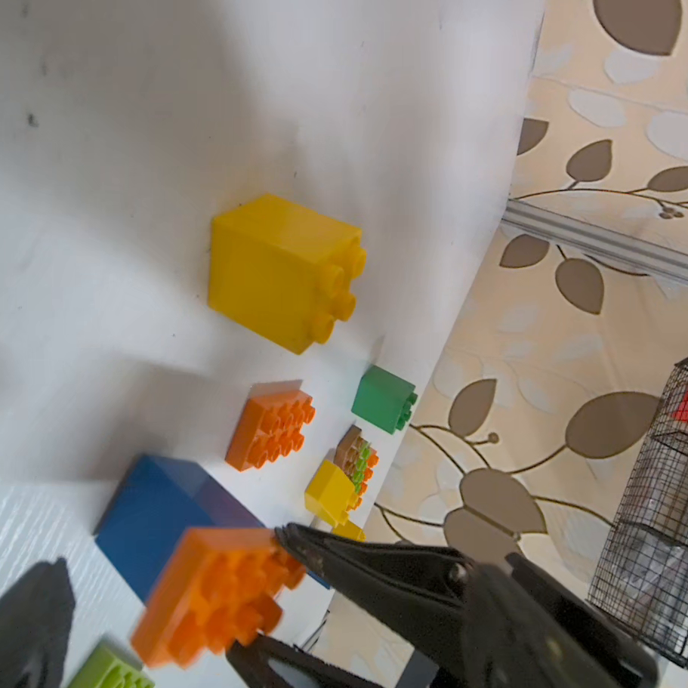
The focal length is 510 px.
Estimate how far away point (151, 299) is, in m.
0.147
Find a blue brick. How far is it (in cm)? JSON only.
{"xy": [171, 498], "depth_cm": 16.6}
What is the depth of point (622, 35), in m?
0.519
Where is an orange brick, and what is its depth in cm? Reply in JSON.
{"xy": [211, 605], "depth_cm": 14.9}
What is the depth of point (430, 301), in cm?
55.7
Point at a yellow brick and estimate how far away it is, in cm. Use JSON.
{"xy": [287, 259], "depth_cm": 14.6}
